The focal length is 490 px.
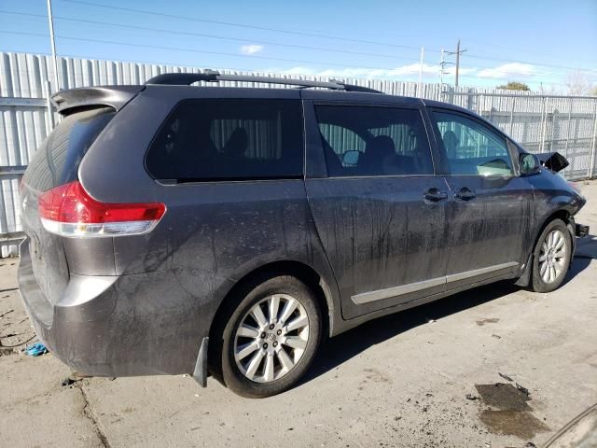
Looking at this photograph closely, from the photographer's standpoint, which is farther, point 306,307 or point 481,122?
point 481,122

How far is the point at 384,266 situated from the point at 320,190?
2.63 feet

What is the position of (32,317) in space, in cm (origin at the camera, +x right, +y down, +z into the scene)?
(-157, 55, 288)

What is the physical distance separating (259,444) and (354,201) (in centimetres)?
163

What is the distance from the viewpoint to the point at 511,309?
4.75 m

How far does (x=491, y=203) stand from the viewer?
4.25 meters

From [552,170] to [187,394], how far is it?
4646 mm

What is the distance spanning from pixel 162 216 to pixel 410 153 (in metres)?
2.11

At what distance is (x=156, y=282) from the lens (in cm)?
259

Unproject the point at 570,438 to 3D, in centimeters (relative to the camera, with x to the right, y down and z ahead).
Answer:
(148, 116, 265)

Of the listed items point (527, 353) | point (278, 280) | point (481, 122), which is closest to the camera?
point (278, 280)

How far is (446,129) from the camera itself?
4188mm

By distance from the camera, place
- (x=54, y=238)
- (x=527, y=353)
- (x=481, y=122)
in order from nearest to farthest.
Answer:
(x=54, y=238)
(x=527, y=353)
(x=481, y=122)

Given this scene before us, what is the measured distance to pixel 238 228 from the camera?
282 cm

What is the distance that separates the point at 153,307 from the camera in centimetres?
260

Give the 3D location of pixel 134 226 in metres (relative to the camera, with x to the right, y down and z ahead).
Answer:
(-0.84, 0.01, 2.52)

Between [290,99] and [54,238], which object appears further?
[290,99]

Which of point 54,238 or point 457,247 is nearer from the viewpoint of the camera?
point 54,238

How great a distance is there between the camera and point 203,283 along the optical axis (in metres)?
2.71

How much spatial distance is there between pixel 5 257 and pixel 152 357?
4.94 meters

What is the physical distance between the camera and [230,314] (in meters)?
2.88

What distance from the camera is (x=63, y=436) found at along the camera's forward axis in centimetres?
278

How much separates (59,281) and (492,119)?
1205 centimetres
